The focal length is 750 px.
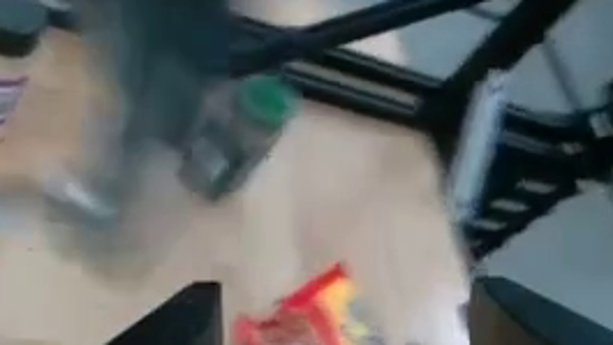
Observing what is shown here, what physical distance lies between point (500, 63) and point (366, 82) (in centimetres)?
13.6

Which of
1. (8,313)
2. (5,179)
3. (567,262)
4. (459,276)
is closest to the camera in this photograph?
(8,313)

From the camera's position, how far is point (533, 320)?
0.089m

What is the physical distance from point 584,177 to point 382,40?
298mm

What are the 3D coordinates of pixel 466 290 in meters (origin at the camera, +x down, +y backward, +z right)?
(0.108, -0.695, 0.145)

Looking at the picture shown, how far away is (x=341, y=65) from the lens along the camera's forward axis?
776mm

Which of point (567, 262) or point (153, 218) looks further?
point (567, 262)

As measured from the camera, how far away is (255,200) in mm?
624

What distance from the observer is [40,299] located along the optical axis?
475 mm

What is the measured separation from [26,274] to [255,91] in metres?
0.200

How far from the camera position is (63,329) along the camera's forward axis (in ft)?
1.547

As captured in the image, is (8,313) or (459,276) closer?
(8,313)

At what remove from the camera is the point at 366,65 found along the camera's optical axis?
2.599 ft

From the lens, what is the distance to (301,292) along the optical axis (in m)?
0.553

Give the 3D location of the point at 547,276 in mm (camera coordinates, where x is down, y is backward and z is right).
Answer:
(302, -2203, 694)

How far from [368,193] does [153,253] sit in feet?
0.780

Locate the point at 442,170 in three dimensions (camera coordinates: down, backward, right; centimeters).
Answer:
(-0.2, -78.5, 14.0)

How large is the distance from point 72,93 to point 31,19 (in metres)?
0.133

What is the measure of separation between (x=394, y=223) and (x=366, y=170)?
59 mm

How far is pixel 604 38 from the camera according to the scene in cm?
334.0

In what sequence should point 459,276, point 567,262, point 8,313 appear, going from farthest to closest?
point 567,262
point 459,276
point 8,313

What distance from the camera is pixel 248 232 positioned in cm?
60.0
